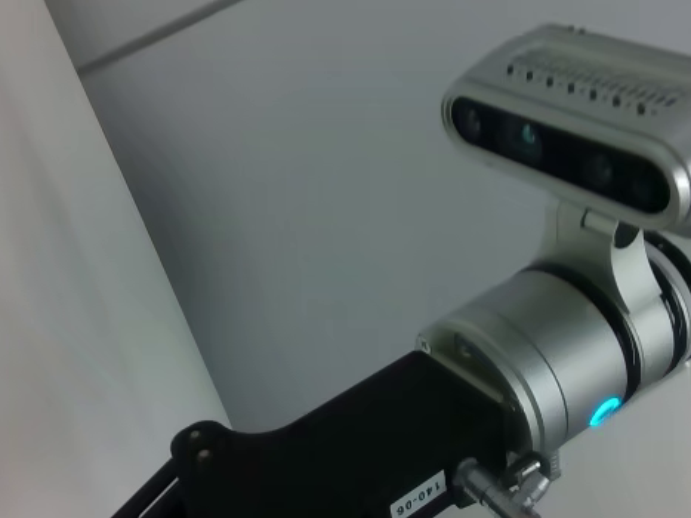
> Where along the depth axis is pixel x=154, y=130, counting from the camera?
65.9 centimetres.
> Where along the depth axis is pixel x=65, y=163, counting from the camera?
55.5 centimetres.
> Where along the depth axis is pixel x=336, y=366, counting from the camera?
67.8 centimetres.
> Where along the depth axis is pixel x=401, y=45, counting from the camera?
63.0 centimetres.
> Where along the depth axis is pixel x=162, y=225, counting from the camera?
66.9 centimetres.
